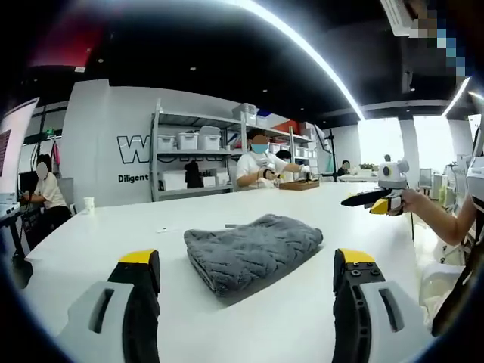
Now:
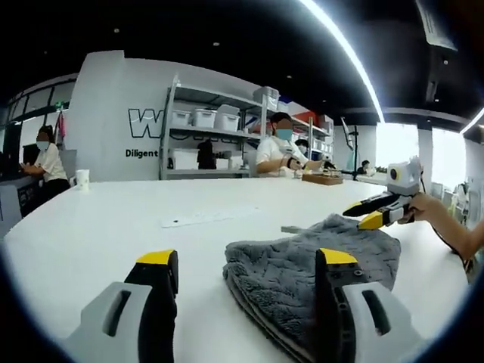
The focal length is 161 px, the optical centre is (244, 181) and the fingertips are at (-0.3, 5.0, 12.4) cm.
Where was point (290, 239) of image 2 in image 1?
[228, 230]
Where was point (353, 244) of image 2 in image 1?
[272, 233]
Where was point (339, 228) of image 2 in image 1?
[269, 223]
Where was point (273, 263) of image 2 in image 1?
[209, 241]
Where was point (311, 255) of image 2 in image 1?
[235, 238]
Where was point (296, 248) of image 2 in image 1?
[226, 234]
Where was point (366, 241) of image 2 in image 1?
[284, 230]
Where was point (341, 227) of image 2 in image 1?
[270, 222]
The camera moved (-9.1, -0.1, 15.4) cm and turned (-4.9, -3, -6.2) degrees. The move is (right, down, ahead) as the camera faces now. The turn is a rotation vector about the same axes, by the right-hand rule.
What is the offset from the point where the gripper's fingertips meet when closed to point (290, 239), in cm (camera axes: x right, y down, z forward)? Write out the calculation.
Same point in image 1: (228, 230)
Lens distortion: too large to triangulate
Estimated depth: about 19.6 cm
Right of the camera: about 6.1 cm
Down from the camera: about 7.7 cm
Offset = (right, down, depth) - fingertips = (6.1, 7.7, 19.6) - (-0.3, 5.0, 12.4) = (6.4, 2.7, 7.2) cm
Is that point where the fingertips would close? no
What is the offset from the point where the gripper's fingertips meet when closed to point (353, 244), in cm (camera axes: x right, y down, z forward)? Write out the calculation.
Same point in image 1: (272, 233)
Lens distortion: too large to triangulate
Estimated depth: about 17.0 cm
Right of the camera: about 14.9 cm
Down from the camera: about 8.7 cm
Offset = (right, down, depth) - fingertips = (14.9, 8.7, 17.0) - (-0.3, 5.0, 12.4) = (15.2, 3.7, 4.6) cm
Is that point where the fingertips would close? no
